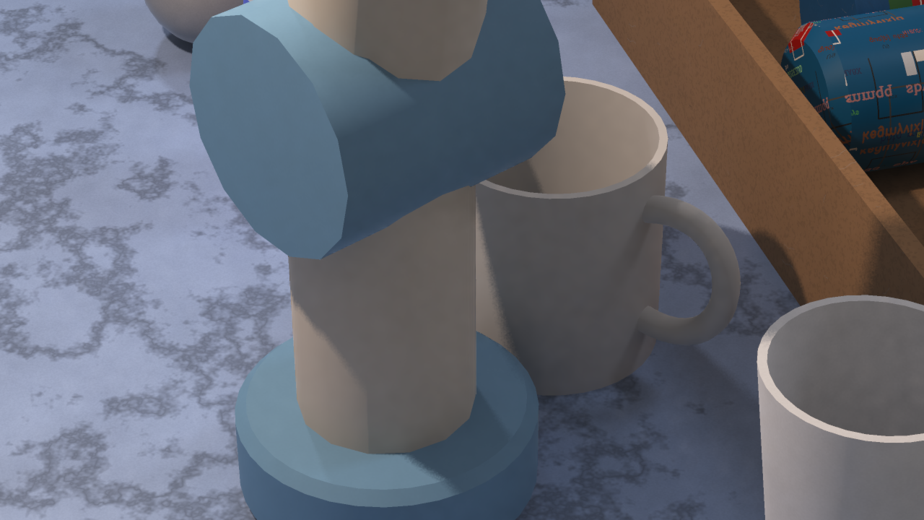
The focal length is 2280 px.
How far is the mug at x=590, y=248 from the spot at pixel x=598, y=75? Roughly 0.233m
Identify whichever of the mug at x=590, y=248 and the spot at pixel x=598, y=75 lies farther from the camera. The spot at pixel x=598, y=75
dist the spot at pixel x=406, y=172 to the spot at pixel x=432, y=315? Roughly 0.069m
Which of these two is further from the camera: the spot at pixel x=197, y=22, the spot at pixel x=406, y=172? The spot at pixel x=197, y=22
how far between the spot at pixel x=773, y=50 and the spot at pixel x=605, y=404 Roughly 0.262m
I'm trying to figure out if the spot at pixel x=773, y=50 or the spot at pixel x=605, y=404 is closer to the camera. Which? The spot at pixel x=605, y=404
